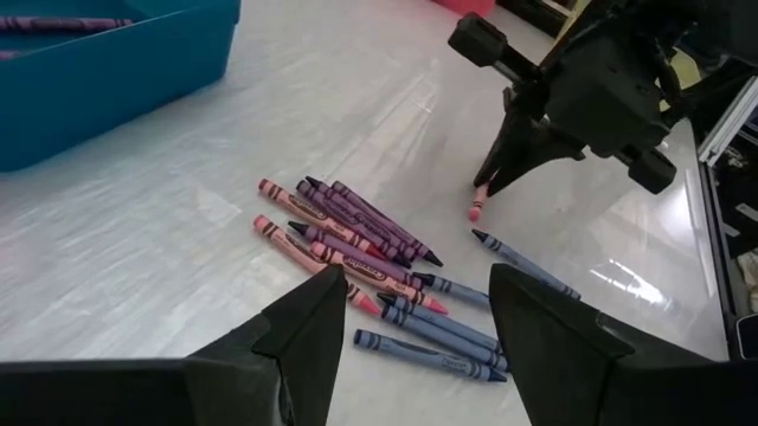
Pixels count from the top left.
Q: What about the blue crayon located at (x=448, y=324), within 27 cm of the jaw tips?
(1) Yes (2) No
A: 1
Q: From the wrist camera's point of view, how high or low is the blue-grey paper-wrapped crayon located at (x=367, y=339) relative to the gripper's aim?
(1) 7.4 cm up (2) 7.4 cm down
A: 2
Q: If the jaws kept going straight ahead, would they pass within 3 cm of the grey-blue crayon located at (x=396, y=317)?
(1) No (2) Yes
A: 1
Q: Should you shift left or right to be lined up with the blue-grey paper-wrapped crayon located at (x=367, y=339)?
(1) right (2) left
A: 2
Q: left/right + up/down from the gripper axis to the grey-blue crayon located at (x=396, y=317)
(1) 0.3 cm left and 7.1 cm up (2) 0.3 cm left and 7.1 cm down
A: 2
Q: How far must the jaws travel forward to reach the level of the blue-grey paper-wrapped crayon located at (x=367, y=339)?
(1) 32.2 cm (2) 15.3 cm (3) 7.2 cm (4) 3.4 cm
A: 3
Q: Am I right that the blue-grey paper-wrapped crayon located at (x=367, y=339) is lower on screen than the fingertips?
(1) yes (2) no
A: 1
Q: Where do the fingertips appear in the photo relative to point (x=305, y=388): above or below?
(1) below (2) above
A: 2
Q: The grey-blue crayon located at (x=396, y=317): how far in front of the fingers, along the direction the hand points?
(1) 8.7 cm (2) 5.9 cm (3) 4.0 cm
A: 1
